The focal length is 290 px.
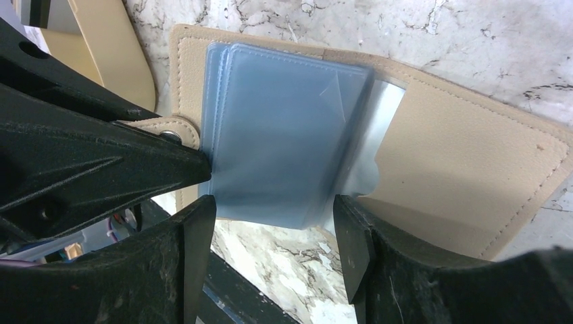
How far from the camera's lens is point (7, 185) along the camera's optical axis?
111 millimetres

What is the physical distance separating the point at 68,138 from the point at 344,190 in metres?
0.123

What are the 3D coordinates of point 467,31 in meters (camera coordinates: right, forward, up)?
(0.064, 0.103, 0.047)

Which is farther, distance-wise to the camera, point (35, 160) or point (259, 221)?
point (259, 221)

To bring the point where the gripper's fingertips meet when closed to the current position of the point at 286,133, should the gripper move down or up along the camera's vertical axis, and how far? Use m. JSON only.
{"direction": "up", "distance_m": 0.032}

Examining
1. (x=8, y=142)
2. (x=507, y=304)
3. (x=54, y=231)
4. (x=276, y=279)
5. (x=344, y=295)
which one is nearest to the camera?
(x=507, y=304)

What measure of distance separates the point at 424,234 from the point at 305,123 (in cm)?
7.5

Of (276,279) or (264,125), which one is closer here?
(264,125)

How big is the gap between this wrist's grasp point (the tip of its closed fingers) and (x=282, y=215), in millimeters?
11

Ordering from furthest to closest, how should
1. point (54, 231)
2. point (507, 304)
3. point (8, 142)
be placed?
point (54, 231) > point (8, 142) > point (507, 304)

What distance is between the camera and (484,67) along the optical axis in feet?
0.337

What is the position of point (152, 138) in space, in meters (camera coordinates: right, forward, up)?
(-0.056, 0.121, 0.011)

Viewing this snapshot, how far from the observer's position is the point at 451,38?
0.349 ft

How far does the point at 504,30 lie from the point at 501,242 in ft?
0.259

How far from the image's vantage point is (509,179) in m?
0.107

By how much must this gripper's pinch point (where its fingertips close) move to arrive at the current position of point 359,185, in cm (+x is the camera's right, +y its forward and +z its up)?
(4.3, 0.1, 0.7)

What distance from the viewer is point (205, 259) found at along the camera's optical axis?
125 mm

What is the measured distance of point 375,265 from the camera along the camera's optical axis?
0.276 ft

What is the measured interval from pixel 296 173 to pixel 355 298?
59 mm

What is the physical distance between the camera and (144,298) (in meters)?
0.073

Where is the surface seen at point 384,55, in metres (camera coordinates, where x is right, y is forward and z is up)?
(0.041, 0.123, 0.046)

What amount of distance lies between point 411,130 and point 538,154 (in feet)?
0.140

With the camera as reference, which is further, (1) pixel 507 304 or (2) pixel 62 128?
(2) pixel 62 128

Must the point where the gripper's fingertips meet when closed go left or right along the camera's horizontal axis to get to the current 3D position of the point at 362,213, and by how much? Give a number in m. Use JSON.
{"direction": "right", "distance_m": 0.035}

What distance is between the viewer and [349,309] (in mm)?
185

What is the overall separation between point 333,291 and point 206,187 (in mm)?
109

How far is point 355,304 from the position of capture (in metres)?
0.107
